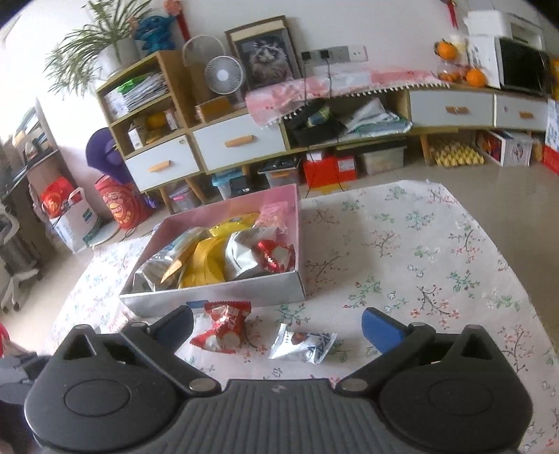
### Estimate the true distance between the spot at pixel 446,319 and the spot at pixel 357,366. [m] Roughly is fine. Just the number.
0.10

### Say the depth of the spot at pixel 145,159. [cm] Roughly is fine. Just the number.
103

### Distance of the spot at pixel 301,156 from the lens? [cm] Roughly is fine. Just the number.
107

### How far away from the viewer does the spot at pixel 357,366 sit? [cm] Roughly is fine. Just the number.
21

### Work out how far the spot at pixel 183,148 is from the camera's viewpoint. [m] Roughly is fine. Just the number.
1.00

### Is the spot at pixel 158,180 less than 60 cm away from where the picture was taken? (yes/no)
no

